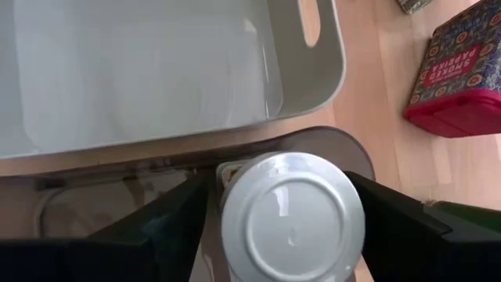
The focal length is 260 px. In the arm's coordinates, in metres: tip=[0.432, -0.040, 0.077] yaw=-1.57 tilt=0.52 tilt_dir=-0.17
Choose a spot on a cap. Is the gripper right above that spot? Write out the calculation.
Cap: pixel (291, 216)
Where the gripper would land: (274, 182)
Gap right in the image ≈ -0.002 m
Gap up in the image ≈ -0.009 m
Image right, in the arm's axes = (cos(yaw), sin(yaw)) = (cos(-1.57), sin(-1.57)) = (0.001, -1.000)
Image up, in the arm's axes = (-sin(yaw), cos(yaw)) = (1.000, 0.001)
Move = gap right × image right + gap up × image up = -0.002 × (0.001, -1.000) + (-0.009) × (1.000, 0.001) = (-0.009, 0.002) m
Target = tip + move = (0.432, -0.040) + (-0.009, 0.002) = (0.423, -0.038) m
Length of the move = √((-0.009)² + 0.002²) = 0.009 m
Lined up (within 0.02 m)? 0.009 < 0.02, so yes
